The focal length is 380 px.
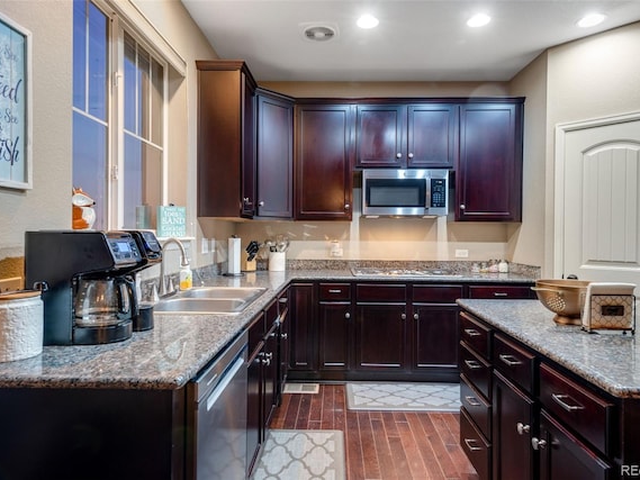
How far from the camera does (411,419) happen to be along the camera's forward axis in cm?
262

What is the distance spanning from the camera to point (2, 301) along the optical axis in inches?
41.5

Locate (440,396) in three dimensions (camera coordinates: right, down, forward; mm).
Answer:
(965, 1251, 2993)

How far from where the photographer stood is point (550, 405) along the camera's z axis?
1.20m

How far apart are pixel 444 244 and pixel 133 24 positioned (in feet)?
10.3

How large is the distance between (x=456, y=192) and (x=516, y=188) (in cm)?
56

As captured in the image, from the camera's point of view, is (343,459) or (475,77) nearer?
(343,459)

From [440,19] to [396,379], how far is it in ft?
9.41

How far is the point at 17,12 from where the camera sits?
124 centimetres

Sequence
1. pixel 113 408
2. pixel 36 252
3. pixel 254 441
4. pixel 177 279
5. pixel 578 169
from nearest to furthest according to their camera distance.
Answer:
pixel 113 408 → pixel 36 252 → pixel 254 441 → pixel 177 279 → pixel 578 169

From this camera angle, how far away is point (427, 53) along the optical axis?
3205 mm

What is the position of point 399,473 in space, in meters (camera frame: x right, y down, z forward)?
(0.43, 1.26, 2.02)

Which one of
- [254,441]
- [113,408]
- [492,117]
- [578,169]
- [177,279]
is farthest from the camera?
[492,117]

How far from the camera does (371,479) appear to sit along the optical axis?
197 centimetres

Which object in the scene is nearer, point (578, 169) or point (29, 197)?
point (29, 197)

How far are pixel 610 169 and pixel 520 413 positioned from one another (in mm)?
2354

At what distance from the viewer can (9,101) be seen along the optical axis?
1.22 m

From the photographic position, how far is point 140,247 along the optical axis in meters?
1.39

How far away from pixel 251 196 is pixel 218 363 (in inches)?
80.0

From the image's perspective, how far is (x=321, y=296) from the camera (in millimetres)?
3252

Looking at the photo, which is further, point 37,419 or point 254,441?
point 254,441

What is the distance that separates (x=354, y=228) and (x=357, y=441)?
2.06 m

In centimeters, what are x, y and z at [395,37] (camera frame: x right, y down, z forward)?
(60, -159, 295)
